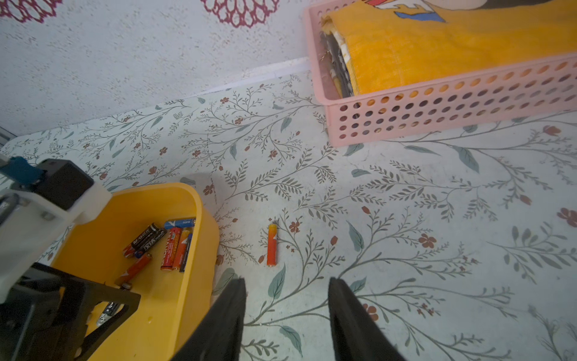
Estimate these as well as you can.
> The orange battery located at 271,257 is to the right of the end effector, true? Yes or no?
no
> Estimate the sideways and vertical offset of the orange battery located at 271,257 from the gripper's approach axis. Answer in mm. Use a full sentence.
The sideways and vertical offset from the gripper's axis to the orange battery located at 271,257 is 18 mm to the left and 87 mm down.
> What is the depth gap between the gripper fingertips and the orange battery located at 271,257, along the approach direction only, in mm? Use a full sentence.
The remaining forward travel before the fingers are even with the orange battery located at 271,257 is 100 mm.
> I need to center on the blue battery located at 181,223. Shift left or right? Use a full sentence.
To center on the blue battery located at 181,223, the arm must translate left.
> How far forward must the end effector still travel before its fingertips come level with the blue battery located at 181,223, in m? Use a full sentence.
Depth-wise, along the approach, the blue battery located at 181,223 lies in front of the fingers by 0.151 m.
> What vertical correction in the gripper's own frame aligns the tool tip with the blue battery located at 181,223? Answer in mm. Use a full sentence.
The up/down move of the end effector in its own frame that lines it up with the blue battery located at 181,223 is 84 mm down.
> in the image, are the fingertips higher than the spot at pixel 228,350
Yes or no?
Yes.
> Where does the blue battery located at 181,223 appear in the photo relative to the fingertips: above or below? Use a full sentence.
In the photo, the blue battery located at 181,223 is above the fingertips.
